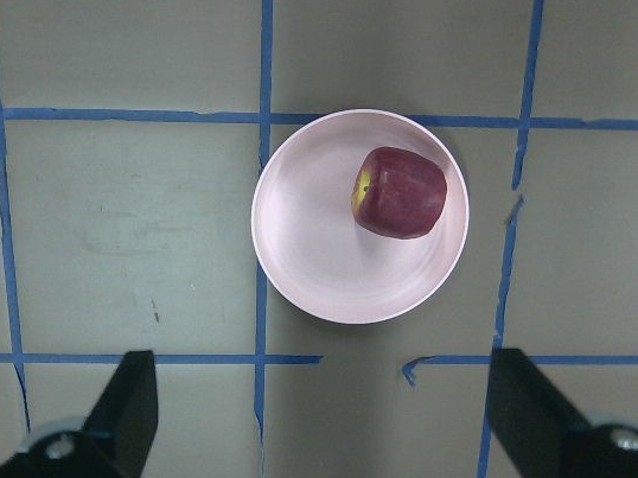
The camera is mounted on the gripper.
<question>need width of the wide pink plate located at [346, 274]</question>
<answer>0.195 metres</answer>
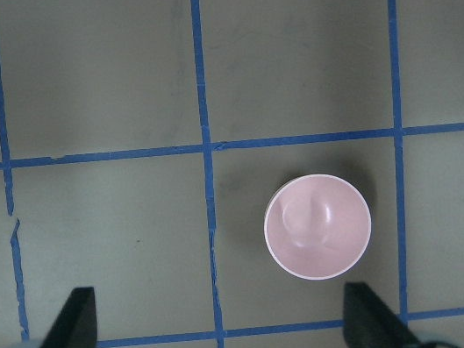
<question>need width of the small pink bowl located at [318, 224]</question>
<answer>0.118 metres</answer>
